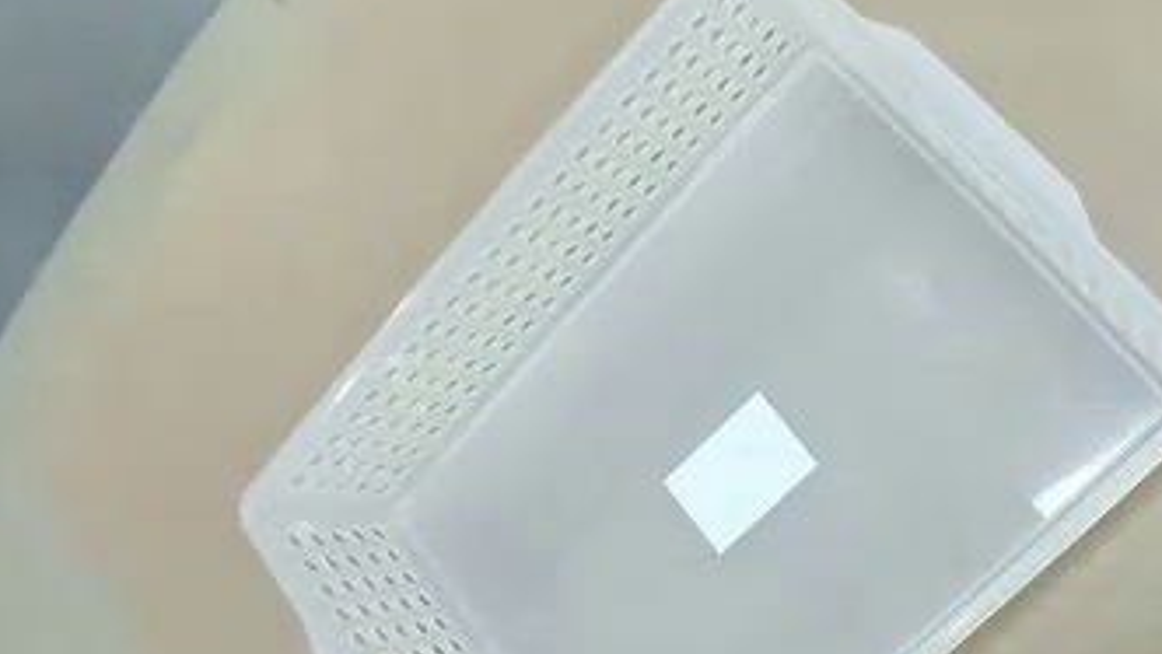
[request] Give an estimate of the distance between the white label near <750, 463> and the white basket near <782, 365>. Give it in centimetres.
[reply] 4 cm
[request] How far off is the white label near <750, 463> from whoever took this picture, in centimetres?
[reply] 46 cm
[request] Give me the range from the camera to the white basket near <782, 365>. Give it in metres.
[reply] 0.46 m
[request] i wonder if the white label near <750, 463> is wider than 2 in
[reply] nope
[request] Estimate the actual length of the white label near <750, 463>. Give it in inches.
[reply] 2 in
